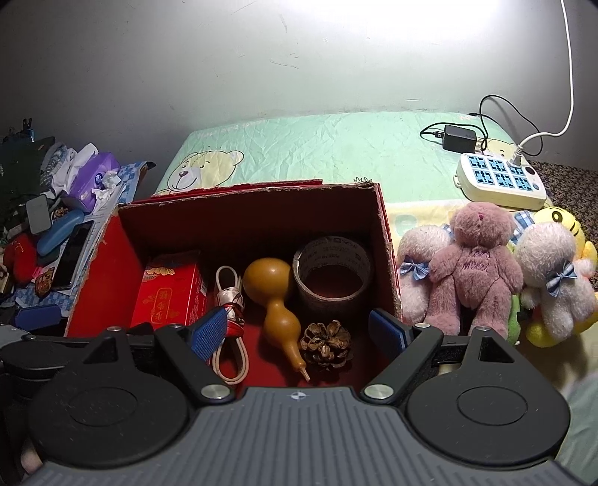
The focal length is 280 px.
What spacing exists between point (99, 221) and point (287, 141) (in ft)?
1.417

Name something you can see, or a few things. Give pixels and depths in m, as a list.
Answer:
- white power strip [501,181]: 0.356 m
- bear-print bedsheet [318,150]: 0.498 m

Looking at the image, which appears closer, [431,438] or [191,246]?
[431,438]

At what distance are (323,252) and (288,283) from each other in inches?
2.33

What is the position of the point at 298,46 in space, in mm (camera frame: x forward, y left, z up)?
(460, 1, 393)

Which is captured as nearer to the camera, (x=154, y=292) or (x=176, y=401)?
(x=176, y=401)

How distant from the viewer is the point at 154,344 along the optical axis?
0.265 feet

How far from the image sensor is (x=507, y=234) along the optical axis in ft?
0.711

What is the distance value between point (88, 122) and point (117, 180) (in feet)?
0.833

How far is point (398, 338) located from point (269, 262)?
8.30 inches

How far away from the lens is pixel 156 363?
8.1cm

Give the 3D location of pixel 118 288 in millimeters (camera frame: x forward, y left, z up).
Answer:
(271, 210, -53)

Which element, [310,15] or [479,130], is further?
[479,130]

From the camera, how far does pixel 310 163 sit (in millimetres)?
477

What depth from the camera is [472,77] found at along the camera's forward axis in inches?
18.18

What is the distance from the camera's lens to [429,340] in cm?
8.0

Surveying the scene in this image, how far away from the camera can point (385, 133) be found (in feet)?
1.679

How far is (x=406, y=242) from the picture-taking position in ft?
0.973
